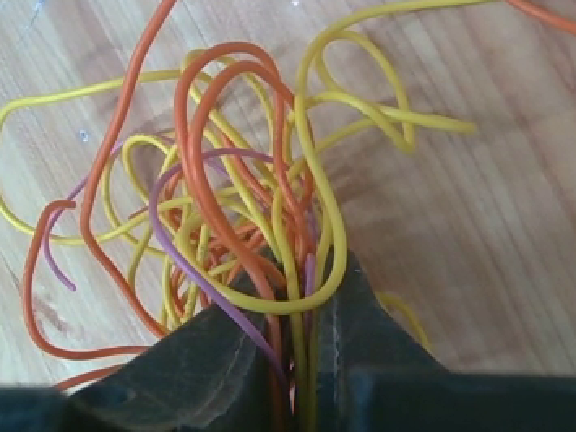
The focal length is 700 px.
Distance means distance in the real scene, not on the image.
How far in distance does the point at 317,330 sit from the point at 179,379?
0.092ft

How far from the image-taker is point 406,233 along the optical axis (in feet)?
0.495

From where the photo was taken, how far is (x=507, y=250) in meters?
0.142

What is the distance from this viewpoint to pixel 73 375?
21.6 centimetres

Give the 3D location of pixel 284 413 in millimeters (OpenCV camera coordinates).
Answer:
(0, 30, 107)

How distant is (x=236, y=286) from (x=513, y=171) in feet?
0.197

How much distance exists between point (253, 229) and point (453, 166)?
0.142ft

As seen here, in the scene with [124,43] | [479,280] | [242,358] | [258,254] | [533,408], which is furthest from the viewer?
[124,43]

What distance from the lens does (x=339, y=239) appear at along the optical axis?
120mm

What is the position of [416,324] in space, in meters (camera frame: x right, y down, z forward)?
(0.029, 0.024, 0.156)

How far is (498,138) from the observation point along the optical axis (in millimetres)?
136

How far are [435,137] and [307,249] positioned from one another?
3.9cm

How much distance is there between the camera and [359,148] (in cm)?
14.9

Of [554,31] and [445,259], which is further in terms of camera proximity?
[445,259]

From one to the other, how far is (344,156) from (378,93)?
1.6 cm

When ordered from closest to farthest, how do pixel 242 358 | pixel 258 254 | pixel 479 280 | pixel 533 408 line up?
pixel 533 408 → pixel 242 358 → pixel 258 254 → pixel 479 280

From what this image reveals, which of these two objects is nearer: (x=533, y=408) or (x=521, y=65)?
(x=533, y=408)

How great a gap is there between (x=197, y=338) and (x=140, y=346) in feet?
0.352

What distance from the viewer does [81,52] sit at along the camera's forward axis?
0.572 feet

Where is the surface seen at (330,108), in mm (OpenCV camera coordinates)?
(9, -23, 150)

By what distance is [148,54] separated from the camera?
0.166m

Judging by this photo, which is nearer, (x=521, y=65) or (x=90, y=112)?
(x=521, y=65)

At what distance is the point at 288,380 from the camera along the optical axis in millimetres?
106
